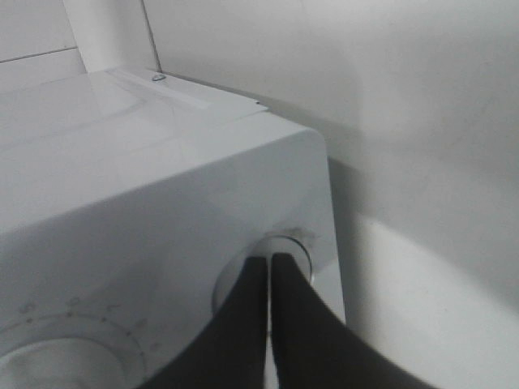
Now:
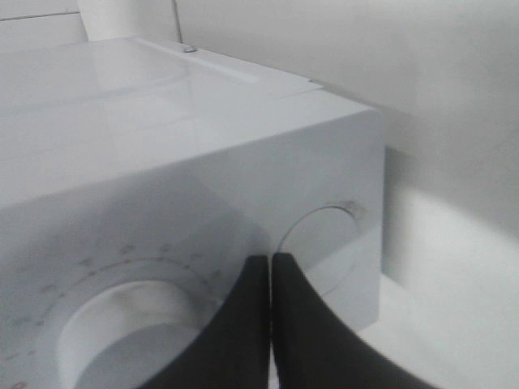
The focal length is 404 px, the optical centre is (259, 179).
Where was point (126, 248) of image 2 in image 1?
[26, 306]
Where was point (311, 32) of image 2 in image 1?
[261, 50]
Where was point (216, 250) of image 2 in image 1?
[138, 298]
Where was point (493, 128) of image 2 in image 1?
[435, 140]
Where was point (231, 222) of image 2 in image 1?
[152, 266]
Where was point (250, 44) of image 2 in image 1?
[213, 66]
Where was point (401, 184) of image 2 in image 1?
[360, 203]
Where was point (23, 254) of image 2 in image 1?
out of view
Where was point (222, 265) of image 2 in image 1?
[148, 313]
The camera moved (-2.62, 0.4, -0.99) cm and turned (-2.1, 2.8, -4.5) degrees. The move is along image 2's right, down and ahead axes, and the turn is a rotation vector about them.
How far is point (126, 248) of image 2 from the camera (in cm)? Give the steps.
Same point in image 1: (26, 306)
Lens distortion: small
With the camera's turn undone = (26, 306) rotated by (2.1, -2.8, 4.5) degrees = (-8, 274)
Disparity in x = -8 - 126 = -134 px
Pixels from centre = -8 - 259 = -267 px
Depth = (focal length * move right - pixels from centre * move ahead) / disparity = (404 * (-2.62) - (-267) * (-0.99)) / (-134) = (-1058.48 - 264.33) / (-134) = -1322.81 / (-134) = 9.9 cm
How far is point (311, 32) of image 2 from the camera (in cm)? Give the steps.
Same point in image 1: (261, 50)
Lens distortion: small
With the camera's turn undone = (261, 50) rotated by (2.1, -2.8, 4.5) degrees = (252, 33)
Disparity in x = 252 - 311 = -59 px
Pixels from centre = 252 - 259 = -7 px
Depth = (focal length * move right - pixels from centre * move ahead) / disparity = (404 * (-2.62) - (-7) * (-0.99)) / (-59) = (-1058.48 - 6.93) / (-59) = -1065.41 / (-59) = 18.1 cm
